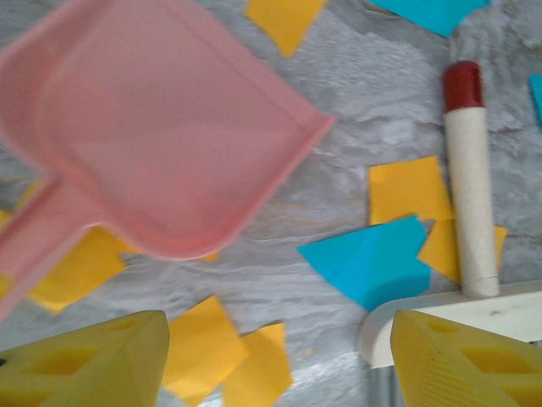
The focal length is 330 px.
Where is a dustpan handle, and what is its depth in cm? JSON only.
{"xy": [47, 226], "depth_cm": 15.1}
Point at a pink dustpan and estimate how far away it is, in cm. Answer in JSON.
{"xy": [158, 131], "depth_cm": 18.8}
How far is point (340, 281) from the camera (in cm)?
20.4
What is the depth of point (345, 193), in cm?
20.6
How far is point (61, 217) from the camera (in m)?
0.153
